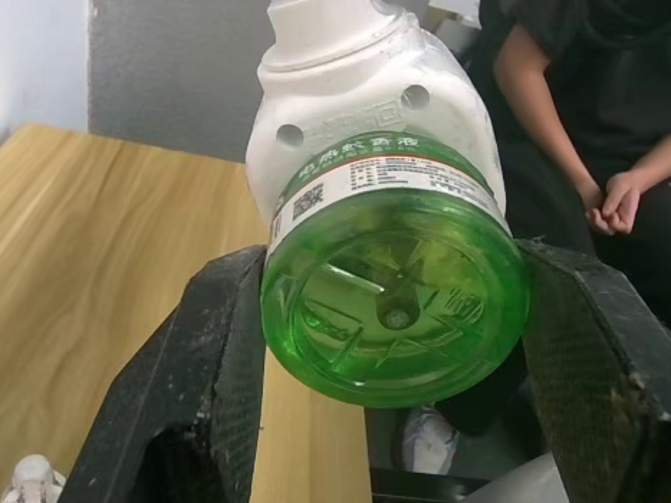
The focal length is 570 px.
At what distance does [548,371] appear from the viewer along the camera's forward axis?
0.085 metres

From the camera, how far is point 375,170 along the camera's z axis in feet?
0.292

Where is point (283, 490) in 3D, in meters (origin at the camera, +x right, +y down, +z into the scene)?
(-0.025, 0.116, 0.285)

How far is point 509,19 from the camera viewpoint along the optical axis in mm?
827

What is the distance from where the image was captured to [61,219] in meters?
0.404

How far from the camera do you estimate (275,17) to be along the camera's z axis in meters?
0.107

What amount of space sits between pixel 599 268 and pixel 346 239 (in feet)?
0.117

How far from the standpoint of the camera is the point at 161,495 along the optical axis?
0.061 m

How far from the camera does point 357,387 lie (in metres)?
0.097

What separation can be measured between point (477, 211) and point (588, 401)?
0.099 ft

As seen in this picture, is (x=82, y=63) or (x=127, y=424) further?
(x=82, y=63)

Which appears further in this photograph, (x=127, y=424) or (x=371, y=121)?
(x=371, y=121)

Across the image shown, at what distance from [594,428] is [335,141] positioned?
62mm

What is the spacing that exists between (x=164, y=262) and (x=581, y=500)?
35.5 cm

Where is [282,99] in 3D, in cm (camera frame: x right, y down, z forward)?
(-1.0, -2.8, 10.3)

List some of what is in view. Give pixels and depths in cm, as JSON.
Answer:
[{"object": "seated person", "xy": [632, 91], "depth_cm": 85.8}]

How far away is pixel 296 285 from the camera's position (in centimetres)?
9.0

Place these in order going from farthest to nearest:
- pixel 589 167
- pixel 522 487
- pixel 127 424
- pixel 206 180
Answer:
pixel 589 167, pixel 206 180, pixel 522 487, pixel 127 424
